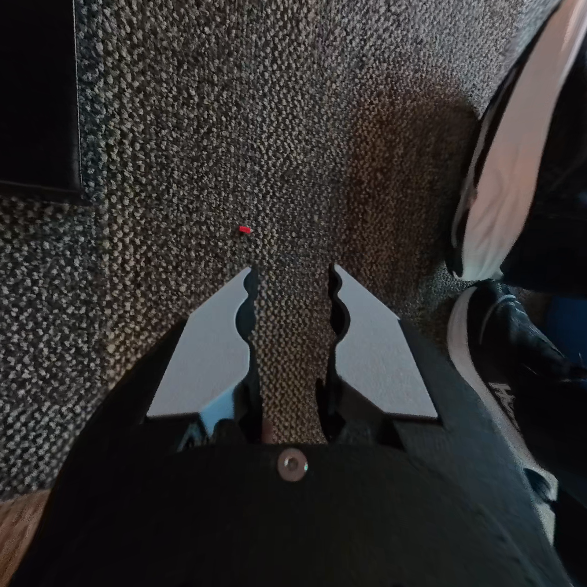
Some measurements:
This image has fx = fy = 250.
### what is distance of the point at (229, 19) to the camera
That's 20.1 cm.

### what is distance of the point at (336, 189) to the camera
That's 26.9 cm.

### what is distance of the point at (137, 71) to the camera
That's 18.1 cm.

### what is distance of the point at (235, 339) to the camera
That's 8.4 cm.

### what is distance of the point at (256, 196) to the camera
That's 23.3 cm.

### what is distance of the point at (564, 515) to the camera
That's 41.8 cm.

